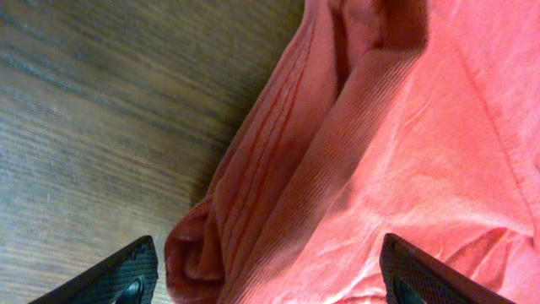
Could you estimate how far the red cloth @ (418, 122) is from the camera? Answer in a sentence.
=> The red cloth @ (418, 122) sits about 5.4 inches away.
